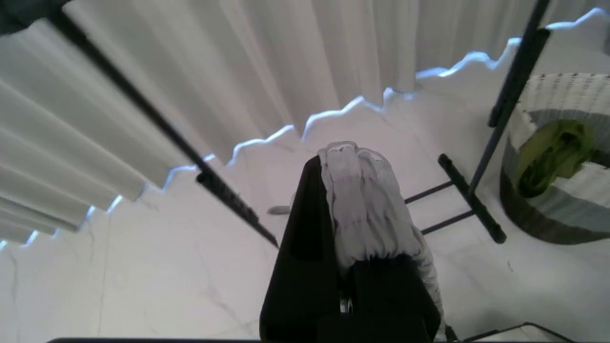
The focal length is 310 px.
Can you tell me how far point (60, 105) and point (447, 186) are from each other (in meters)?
1.518

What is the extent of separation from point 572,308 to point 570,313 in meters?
0.019

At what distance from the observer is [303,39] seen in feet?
3.928

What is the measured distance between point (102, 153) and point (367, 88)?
4.064ft

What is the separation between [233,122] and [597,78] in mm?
1308

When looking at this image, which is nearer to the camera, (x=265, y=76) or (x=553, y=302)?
(x=553, y=302)

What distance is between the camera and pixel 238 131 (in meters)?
1.522

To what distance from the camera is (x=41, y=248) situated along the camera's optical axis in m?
1.613

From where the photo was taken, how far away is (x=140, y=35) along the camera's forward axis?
1.020m

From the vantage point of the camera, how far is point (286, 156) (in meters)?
1.512

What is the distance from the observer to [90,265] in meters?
1.486

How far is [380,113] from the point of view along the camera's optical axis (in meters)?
1.502

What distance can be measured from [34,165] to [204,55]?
871 millimetres

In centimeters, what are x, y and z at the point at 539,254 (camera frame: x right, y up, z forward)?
(80.4, -28.3, 105.1)

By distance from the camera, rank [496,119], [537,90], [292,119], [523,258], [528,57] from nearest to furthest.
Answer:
1. [528,57]
2. [496,119]
3. [537,90]
4. [523,258]
5. [292,119]

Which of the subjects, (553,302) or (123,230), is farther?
(123,230)

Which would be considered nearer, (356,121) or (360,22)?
(360,22)

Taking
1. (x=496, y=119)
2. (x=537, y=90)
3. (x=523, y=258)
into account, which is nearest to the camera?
(x=496, y=119)

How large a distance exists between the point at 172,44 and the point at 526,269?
146.0 cm

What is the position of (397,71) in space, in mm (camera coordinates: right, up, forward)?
(424, 467, 1416)

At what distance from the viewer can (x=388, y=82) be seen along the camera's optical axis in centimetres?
145.9

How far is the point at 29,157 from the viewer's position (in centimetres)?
122.9

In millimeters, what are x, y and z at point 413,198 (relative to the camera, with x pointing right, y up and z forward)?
(434, -105, 1247)
